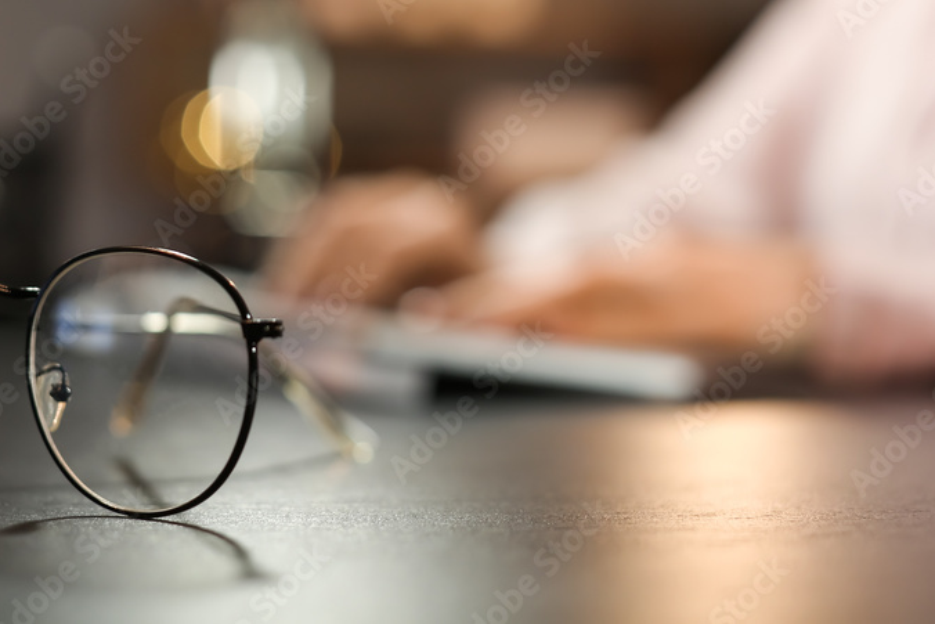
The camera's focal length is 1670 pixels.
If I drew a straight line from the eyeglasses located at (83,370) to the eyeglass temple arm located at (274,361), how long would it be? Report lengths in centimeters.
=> 5.3
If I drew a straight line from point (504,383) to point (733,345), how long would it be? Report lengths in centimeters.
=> 8.2
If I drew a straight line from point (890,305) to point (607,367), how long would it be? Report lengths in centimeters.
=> 9.4
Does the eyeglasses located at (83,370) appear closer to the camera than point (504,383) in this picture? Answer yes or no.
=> yes
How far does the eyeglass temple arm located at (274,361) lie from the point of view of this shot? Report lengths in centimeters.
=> 42.7
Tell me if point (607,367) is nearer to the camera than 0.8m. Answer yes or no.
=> yes
